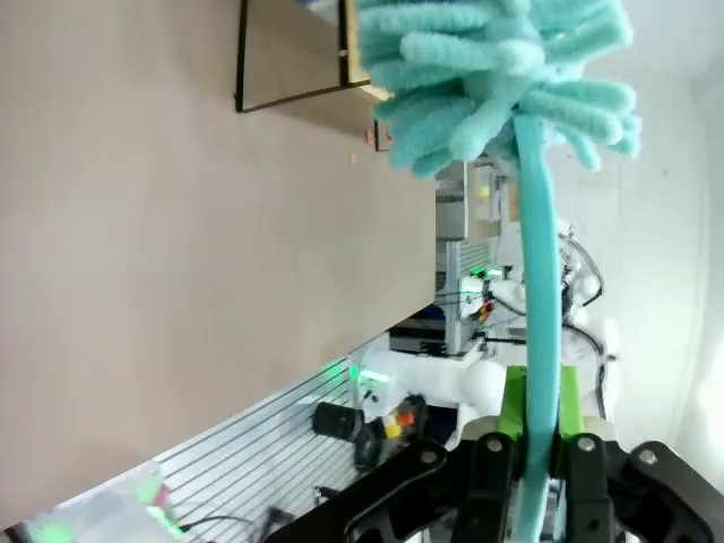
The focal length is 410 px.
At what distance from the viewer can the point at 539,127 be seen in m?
0.101

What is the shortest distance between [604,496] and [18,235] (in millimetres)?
415

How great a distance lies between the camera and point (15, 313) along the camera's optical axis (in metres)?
0.259

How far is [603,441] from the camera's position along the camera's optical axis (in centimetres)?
8.8

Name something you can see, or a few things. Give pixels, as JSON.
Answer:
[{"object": "teal fluffy duster", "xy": [498, 68]}]

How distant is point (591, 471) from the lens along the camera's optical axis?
0.079 meters

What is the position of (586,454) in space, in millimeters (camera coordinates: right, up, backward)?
(52, -39, -84)

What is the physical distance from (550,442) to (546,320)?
0.114ft

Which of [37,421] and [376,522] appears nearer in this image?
[376,522]

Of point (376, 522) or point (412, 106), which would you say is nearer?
point (376, 522)

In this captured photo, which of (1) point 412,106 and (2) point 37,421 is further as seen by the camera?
(2) point 37,421

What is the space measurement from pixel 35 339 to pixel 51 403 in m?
0.062

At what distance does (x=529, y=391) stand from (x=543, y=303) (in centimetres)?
2.4

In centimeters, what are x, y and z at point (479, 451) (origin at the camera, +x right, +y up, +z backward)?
(2.7, -3.9, -9.3)

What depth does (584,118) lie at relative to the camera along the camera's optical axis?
9.3cm

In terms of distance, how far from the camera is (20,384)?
26.0 cm

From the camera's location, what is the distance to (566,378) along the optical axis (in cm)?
11.6

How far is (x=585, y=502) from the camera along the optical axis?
0.071 metres
